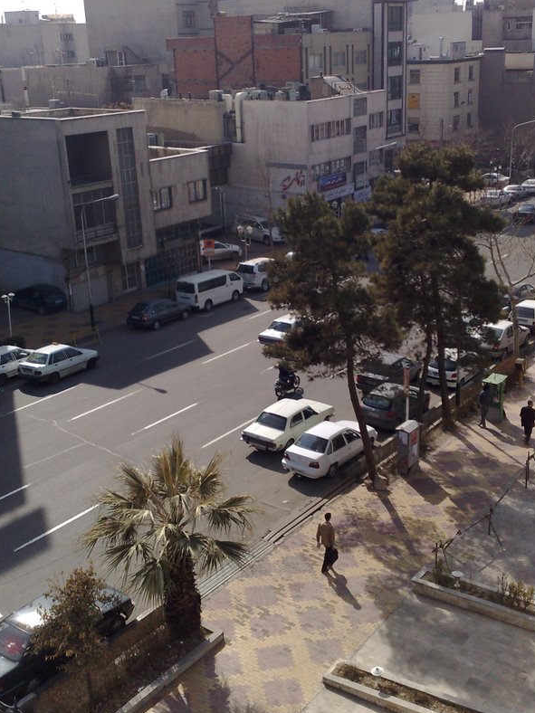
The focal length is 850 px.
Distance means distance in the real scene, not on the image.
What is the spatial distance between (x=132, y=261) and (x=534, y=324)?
20282mm

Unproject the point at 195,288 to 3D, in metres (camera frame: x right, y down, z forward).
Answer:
(-3.46, -3.31, 40.80)

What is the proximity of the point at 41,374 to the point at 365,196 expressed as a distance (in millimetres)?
35970

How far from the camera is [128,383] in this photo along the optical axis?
32186 mm

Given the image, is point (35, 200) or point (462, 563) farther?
point (35, 200)

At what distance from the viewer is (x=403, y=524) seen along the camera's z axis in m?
21.1

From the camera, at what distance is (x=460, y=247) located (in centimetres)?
2388

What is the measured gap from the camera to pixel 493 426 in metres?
27.1

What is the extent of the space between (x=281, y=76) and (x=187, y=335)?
3455cm

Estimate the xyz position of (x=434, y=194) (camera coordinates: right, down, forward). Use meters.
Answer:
(4.63, -4.49, 23.32)

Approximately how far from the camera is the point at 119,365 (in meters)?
34.3

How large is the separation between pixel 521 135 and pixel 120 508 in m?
71.1

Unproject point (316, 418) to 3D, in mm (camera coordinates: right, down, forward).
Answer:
(1539, 1945, 26693)

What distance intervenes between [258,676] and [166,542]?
10.4 ft

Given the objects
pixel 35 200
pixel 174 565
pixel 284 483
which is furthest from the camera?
pixel 35 200

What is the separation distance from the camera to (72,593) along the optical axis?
1418cm

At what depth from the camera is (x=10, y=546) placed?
20883mm

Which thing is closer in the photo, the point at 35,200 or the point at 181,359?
the point at 181,359

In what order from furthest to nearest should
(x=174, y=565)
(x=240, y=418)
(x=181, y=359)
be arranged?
(x=181, y=359) > (x=240, y=418) > (x=174, y=565)

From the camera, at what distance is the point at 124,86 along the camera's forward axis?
253 feet

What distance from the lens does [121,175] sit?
42.4 meters

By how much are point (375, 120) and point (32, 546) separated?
4863cm
